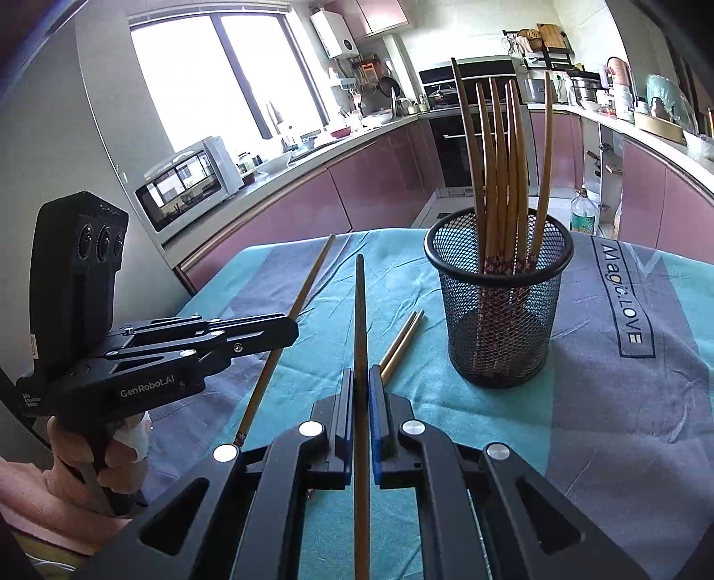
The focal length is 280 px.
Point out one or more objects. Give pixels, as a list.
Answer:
- darker chopstick (359, 312)

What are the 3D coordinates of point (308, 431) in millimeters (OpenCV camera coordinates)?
(-15, 37, 76)

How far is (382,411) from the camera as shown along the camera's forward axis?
87 mm

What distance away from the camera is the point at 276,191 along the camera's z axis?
32.15 inches

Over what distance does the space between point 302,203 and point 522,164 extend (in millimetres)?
877

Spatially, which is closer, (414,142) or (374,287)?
(374,287)

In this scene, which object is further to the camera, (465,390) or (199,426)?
(199,426)

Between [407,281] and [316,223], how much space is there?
0.783m

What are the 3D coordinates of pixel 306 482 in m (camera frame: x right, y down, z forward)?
(-0.014, 0.048, 0.063)

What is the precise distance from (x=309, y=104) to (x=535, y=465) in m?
2.425

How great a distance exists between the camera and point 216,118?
44.11 inches

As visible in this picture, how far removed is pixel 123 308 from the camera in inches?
15.40

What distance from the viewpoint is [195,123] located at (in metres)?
1.023

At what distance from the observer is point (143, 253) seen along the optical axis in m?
0.423

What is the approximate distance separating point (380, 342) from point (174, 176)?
33.56 inches

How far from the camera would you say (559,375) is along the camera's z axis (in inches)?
5.92

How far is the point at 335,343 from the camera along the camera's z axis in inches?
9.95

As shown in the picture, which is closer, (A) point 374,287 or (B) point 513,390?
(B) point 513,390
